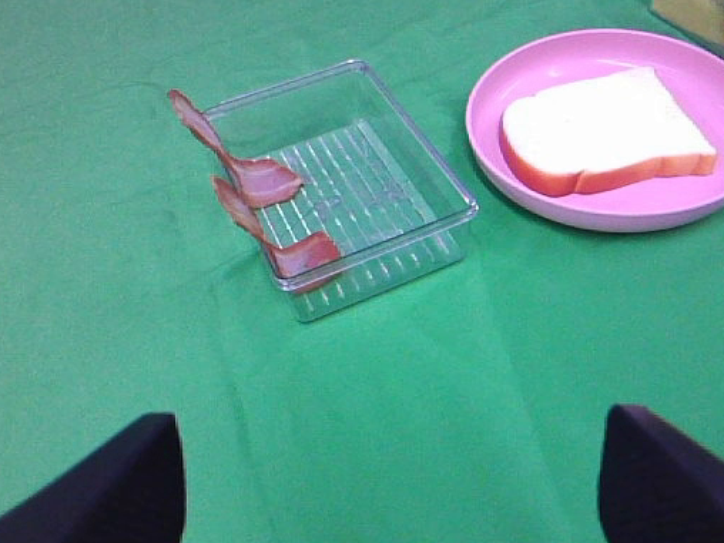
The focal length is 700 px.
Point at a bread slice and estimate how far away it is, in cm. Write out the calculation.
Location: (596, 134)
Endpoints: (502, 148), (688, 118)
Size in pixels = √((688 − 502)² + (148 − 118)²) = 188 px
Real size ≈ 13.1 cm
Depth = focal length × real size ÷ size in pixels = 700 × 13.1 ÷ 188 = 48.8 cm
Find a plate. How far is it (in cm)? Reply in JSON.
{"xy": [720, 99], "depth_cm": 52.7}
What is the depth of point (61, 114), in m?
0.61
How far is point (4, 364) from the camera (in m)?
0.44
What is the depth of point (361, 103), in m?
0.56
